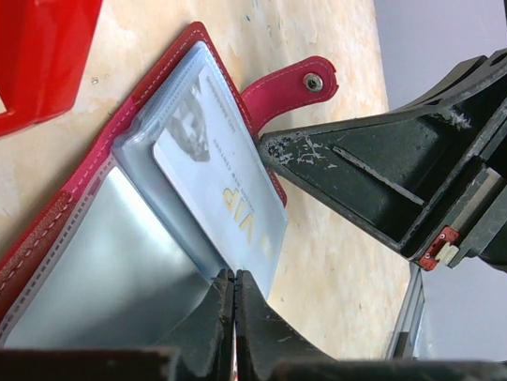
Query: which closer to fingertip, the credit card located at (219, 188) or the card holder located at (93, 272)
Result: The credit card sits closer.
